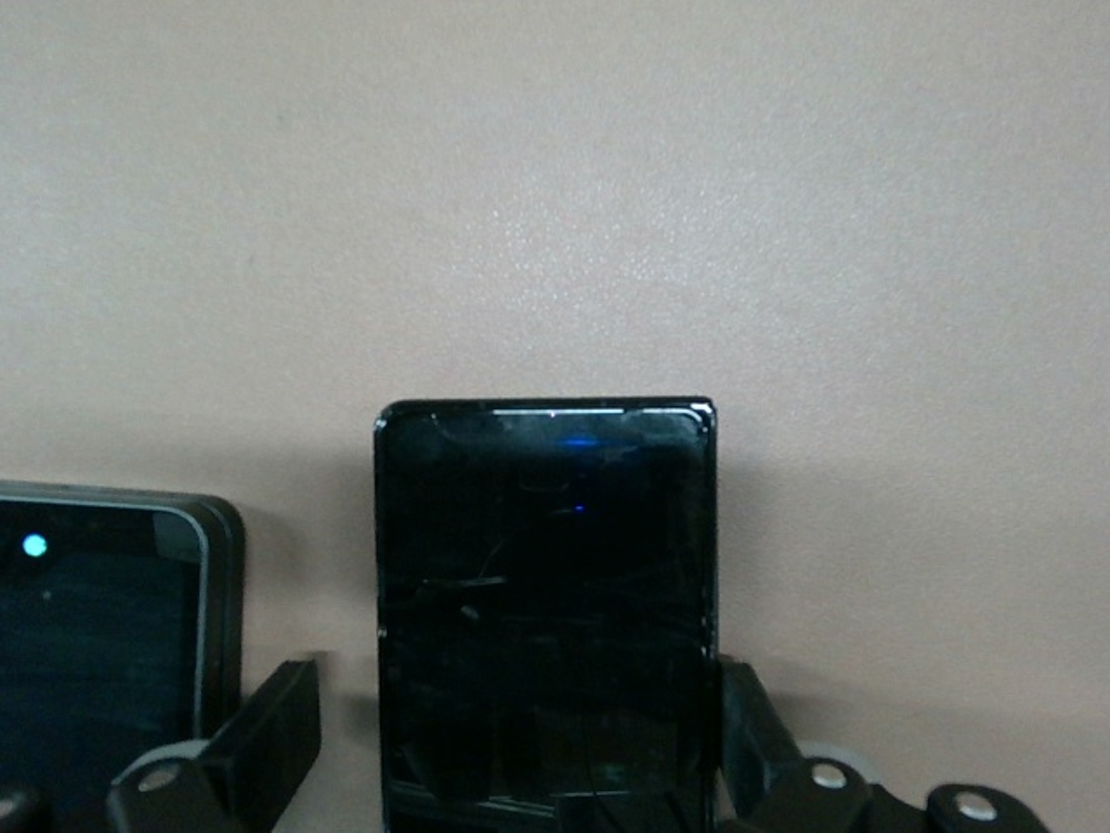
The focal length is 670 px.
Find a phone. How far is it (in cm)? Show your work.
Pixel: (548, 528)
Endpoints: (379, 617), (716, 614)
Span in pixels = sqrt((716 - 379)^2 + (617 - 614)^2) = 337 px
True span: about 6.7 cm
Distance from the camera = focal length * true span / span in pixels = 670 * 6.7 / 337 = 13.3 cm
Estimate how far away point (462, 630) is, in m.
0.133
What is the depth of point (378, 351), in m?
0.148
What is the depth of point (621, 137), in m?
0.143
